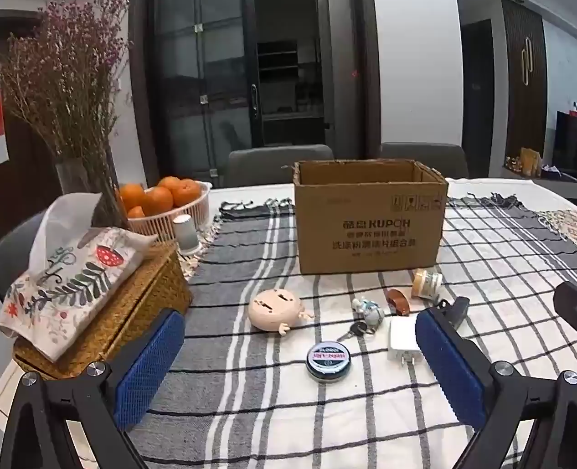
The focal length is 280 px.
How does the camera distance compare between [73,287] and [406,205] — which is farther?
[406,205]

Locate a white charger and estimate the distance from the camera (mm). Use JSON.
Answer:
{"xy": [403, 337], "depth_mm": 287}

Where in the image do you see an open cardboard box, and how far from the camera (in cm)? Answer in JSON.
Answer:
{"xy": [368, 221], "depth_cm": 39.3}

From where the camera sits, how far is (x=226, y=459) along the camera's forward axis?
0.20 m

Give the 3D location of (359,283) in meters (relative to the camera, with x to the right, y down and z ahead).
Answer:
(0.110, 0.076, 0.421)

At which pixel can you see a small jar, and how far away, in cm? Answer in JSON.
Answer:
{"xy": [425, 282], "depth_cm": 35.1}

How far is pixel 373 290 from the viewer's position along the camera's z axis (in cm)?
40.2

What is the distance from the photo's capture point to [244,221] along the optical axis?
657mm

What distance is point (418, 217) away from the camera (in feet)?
1.26

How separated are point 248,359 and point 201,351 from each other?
0.06m

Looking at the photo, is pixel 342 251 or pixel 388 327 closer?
pixel 388 327

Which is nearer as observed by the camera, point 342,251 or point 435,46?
point 342,251

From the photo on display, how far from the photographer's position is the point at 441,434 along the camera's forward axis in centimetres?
18.9

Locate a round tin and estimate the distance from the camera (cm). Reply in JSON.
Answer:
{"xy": [327, 360], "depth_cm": 27.9}

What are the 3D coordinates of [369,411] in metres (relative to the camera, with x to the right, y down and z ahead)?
(0.080, 0.178, 0.232)

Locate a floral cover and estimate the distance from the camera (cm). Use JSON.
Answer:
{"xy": [89, 285], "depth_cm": 24.4}

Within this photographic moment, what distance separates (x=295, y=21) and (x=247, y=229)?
2723mm

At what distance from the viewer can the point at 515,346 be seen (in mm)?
254

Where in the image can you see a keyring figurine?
(366, 312)

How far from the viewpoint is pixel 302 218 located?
40.1 centimetres

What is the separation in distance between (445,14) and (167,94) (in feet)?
6.28

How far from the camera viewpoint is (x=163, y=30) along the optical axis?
136.3 cm

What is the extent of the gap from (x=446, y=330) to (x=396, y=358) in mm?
241
